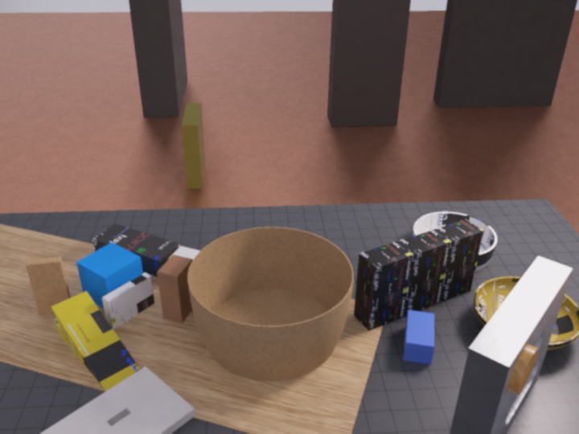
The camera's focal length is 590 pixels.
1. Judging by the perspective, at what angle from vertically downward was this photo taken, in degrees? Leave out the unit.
59
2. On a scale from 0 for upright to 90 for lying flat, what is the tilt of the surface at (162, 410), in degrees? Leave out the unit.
90
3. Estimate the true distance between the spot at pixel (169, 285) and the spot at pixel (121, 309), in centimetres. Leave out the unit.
6.5
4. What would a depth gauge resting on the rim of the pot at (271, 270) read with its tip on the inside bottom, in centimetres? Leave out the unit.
8.4
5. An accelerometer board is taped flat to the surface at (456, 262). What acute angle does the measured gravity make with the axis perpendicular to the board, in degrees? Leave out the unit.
90
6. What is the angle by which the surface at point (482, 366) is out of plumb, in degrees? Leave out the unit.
0
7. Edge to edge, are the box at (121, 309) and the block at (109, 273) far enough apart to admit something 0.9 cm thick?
yes
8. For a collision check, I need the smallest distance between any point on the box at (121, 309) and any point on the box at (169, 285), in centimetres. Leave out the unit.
2.3
